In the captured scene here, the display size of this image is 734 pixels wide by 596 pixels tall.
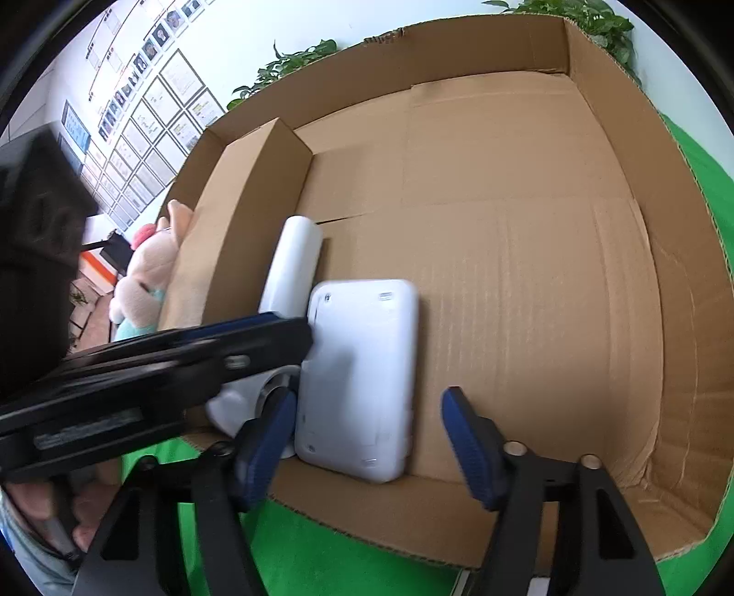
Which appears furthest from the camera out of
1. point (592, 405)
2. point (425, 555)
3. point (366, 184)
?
point (366, 184)

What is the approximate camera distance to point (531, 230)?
0.138 m

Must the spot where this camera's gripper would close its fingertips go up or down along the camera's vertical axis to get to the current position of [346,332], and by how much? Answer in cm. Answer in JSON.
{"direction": "up", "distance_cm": 2.9}

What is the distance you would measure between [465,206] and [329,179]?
128mm

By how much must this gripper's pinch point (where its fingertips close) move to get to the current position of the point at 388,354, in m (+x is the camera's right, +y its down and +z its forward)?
(0.009, -0.019, 0.008)

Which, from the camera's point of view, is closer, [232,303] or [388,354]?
[388,354]

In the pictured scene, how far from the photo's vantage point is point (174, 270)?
0.645 feet

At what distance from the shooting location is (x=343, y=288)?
159 mm

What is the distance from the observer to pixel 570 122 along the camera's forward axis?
133mm

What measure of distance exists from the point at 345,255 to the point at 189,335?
0.388 feet

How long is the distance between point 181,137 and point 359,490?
1914 mm

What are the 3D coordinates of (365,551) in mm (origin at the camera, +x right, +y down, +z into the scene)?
(-1, 137, 124)

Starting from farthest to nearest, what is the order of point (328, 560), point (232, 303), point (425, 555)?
point (232, 303) > point (328, 560) > point (425, 555)

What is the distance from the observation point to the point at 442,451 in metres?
0.133

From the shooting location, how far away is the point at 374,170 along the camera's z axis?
20.6cm

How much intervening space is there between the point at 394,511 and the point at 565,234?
16.9cm

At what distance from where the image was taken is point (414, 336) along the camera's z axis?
14.1cm

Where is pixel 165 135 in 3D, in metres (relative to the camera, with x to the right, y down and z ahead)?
(-1.261, -1.148, 1.130)

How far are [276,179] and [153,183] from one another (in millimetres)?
2246

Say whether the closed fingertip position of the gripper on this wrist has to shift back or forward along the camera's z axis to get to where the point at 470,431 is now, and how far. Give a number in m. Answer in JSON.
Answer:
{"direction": "back", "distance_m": 0.043}

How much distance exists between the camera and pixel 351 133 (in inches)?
9.24

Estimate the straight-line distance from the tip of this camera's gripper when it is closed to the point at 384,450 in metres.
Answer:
0.028

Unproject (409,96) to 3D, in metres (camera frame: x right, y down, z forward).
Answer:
(0.042, -0.221, 0.213)

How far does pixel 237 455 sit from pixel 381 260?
0.143 metres

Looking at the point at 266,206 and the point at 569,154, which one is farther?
the point at 266,206

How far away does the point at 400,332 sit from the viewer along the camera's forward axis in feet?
0.453
